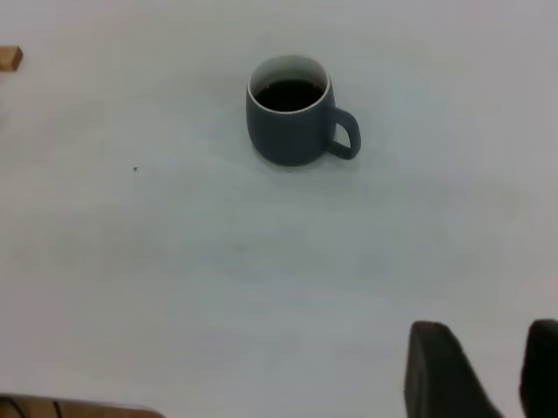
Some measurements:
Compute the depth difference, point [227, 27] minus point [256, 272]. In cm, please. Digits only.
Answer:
17.1
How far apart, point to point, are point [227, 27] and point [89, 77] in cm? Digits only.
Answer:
18.5
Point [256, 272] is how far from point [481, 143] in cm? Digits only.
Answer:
28.6
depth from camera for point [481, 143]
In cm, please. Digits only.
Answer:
58.4
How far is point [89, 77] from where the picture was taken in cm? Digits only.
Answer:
65.4
